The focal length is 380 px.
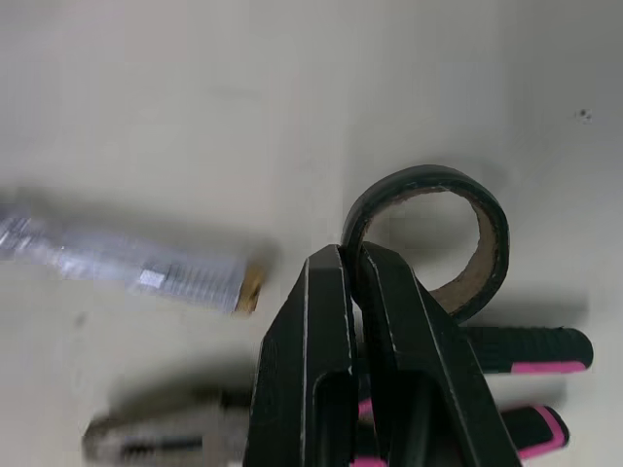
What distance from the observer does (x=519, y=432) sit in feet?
0.437

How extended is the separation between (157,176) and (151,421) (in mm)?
75

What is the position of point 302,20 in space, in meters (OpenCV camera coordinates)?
(-0.003, -0.055, 0.099)

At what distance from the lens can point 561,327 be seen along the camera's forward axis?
0.127 meters

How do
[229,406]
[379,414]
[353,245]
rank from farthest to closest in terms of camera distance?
1. [229,406]
2. [353,245]
3. [379,414]

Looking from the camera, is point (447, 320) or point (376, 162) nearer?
point (447, 320)

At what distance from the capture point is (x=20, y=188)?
0.102 m

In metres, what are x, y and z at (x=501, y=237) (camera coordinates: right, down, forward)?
(0.051, 0.001, 0.102)

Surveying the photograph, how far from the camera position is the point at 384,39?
0.102 metres

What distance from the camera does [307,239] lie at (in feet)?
0.376

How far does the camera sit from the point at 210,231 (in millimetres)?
111

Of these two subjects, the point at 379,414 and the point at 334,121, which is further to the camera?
the point at 334,121

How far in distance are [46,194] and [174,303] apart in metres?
0.046

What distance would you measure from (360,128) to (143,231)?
68 millimetres

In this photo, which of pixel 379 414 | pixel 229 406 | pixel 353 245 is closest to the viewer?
pixel 379 414

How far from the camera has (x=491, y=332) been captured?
0.391ft

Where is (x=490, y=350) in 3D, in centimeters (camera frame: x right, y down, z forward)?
(5.4, 3.6, 11.7)

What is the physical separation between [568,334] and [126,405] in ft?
0.482

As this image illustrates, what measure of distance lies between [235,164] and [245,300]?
39mm

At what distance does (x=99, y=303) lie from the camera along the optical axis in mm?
114

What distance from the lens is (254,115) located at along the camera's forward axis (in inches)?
4.08

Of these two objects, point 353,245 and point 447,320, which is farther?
point 353,245

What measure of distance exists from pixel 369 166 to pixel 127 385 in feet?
0.341
